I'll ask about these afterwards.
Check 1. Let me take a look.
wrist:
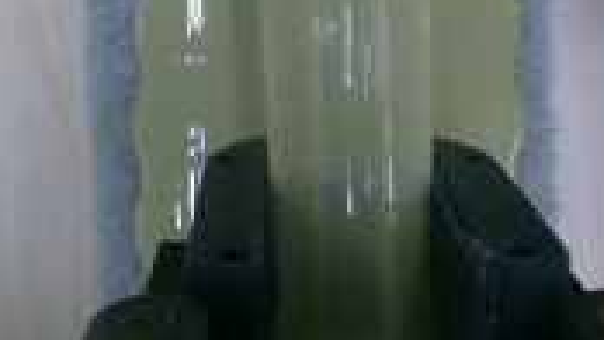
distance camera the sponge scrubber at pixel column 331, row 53 9.1 centimeters.
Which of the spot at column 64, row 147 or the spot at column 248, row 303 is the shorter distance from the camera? The spot at column 248, row 303.
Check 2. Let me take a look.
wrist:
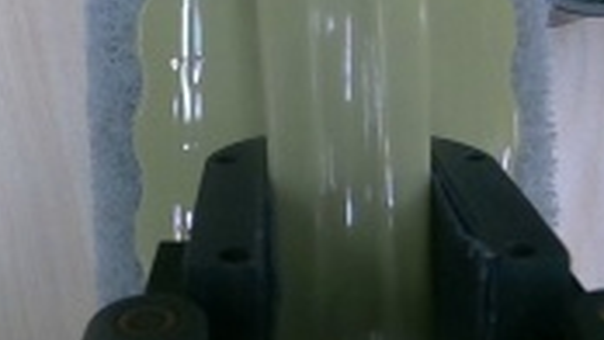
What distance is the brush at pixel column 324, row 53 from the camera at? 9.1 centimeters.
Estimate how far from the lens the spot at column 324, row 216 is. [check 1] 9.1 centimeters.
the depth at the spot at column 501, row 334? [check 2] 7.7 centimeters.
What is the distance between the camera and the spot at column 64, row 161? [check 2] 22.0 centimeters.
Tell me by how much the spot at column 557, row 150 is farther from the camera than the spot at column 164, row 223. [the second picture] 10.1 centimeters.
